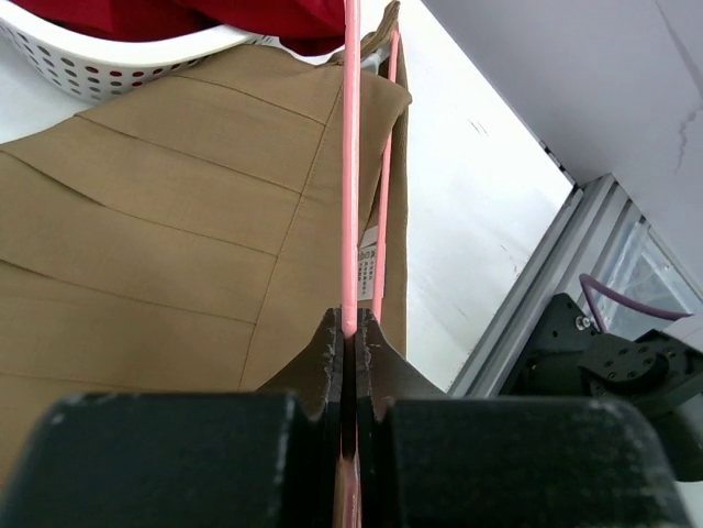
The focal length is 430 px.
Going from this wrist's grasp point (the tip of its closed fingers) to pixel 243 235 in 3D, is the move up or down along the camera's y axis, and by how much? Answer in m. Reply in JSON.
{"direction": "up", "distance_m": 0.034}

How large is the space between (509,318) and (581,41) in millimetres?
307

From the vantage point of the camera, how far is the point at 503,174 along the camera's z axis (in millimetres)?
446

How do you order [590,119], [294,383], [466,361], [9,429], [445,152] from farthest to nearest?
[590,119] → [445,152] → [466,361] → [9,429] → [294,383]

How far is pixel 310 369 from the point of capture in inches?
3.61

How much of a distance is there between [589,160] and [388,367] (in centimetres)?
54.6

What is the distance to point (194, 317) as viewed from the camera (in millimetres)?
249

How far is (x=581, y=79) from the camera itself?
47.8 cm

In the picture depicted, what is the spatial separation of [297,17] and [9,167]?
18.0 centimetres

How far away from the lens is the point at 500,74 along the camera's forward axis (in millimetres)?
522

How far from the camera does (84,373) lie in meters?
0.23

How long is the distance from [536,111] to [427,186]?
0.773 feet

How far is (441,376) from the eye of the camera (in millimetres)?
347

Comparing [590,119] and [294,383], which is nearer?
[294,383]

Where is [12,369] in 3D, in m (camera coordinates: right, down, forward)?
(-0.178, 0.056, 0.217)

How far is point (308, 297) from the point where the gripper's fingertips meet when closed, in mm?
123

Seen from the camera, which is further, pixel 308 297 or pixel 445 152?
pixel 445 152

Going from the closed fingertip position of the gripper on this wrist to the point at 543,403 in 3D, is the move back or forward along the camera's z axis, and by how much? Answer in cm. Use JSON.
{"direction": "back", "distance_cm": 11.6}

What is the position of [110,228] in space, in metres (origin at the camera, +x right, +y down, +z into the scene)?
(-0.141, -0.019, 0.243)

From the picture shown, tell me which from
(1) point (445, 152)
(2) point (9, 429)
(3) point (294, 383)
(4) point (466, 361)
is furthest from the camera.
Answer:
(1) point (445, 152)

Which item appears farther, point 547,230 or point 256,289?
point 547,230

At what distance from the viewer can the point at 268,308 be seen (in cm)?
26.3

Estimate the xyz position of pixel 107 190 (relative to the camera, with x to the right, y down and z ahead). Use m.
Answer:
(-0.144, -0.041, 0.244)

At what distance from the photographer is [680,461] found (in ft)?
0.82

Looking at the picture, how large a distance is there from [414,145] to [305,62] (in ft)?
0.49

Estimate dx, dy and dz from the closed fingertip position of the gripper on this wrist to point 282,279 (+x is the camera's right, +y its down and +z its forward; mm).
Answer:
(-45, -6, 119)

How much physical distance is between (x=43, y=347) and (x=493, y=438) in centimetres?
26.3
